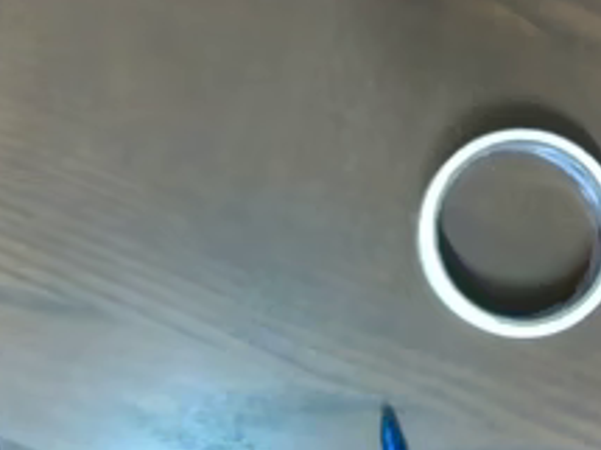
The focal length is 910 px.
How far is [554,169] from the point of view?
0.414 metres

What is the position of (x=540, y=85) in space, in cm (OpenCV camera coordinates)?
(11.4, -6.6, 41.6)

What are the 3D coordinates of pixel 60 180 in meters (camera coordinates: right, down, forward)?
(-0.106, -0.021, 0.424)

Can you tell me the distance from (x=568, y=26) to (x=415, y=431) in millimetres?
201

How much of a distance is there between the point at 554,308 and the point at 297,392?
0.121 m

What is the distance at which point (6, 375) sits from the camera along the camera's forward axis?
0.422 meters

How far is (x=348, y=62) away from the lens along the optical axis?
420mm

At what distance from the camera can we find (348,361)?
1.365 ft

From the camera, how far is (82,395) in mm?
421

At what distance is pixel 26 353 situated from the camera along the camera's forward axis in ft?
1.386

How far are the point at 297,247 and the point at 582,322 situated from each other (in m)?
0.135

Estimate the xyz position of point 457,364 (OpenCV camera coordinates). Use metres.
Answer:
(0.072, 0.063, 0.414)

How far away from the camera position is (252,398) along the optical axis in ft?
1.369

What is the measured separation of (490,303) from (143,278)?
15.6cm

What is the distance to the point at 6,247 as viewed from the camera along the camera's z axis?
0.424 metres

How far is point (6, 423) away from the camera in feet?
1.384

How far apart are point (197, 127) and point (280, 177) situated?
0.045 metres
